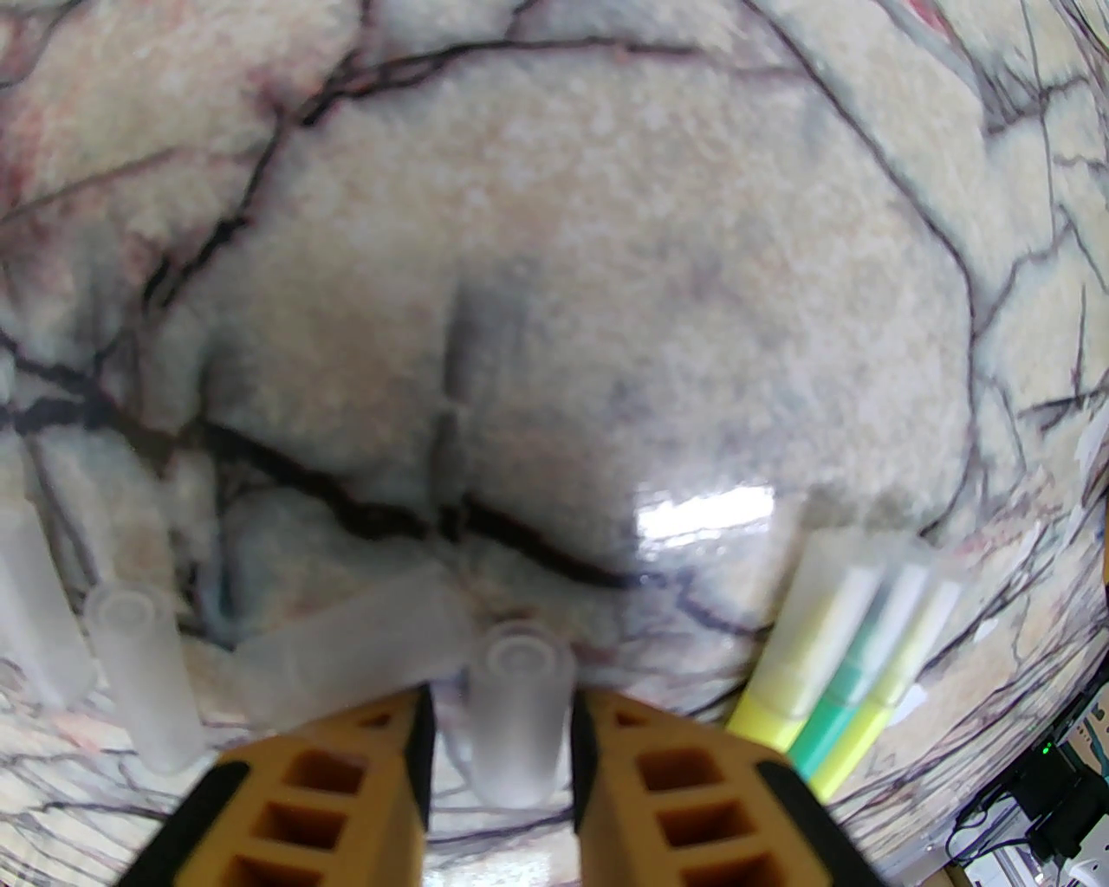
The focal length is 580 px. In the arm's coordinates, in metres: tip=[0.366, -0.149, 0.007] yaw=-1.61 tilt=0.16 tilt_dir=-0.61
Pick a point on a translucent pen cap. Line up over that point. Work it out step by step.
Translucent pen cap: at (522, 666)
Going straight down, the gripper lands at: (473, 692)
Error right in the image: about 0.006 m
Error up in the image: about 0.017 m
Image right, in the arm's axes = (cos(yaw), sin(yaw)) = (cos(-1.61), sin(-1.61)) = (-0.039, -0.999)
Image up, in the arm's axes = (-sin(yaw), cos(yaw)) = (0.999, -0.039)
Move = error right * image right + error up * image up = 0.006 * (-0.039, -0.999) + 0.017 * (0.999, -0.039) = (0.017, -0.007) m
Goal = tip + move = (0.366, -0.149) + (0.017, -0.007) = (0.383, -0.156) m
Distance to move = sqrt(0.017^2 + (-0.007)^2) = 0.018 m
Lined up already (within 0.02 m)? 0.018 < 0.02, so yes
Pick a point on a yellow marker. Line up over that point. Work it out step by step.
Yellow marker: at (837, 577)
Going straight down, the gripper lands at: (473, 692)
Error right in the image: about 0.061 m
Error up in the image: about 0.022 m
Image right, in the arm's axes = (cos(yaw), sin(yaw)) = (cos(-1.61), sin(-1.61)) = (-0.039, -0.999)
Image up, in the arm's axes = (-sin(yaw), cos(yaw)) = (0.999, -0.039)
Move = error right * image right + error up * image up = 0.061 * (-0.039, -0.999) + 0.022 * (0.999, -0.039) = (0.020, -0.062) m
Goal = tip + move = (0.366, -0.149) + (0.020, -0.062) = (0.386, -0.211) m
Distance to move = sqrt(0.020^2 + (-0.062)^2) = 0.065 m
Lined up already (within 0.02 m)? 0.065 >= 0.02, so no
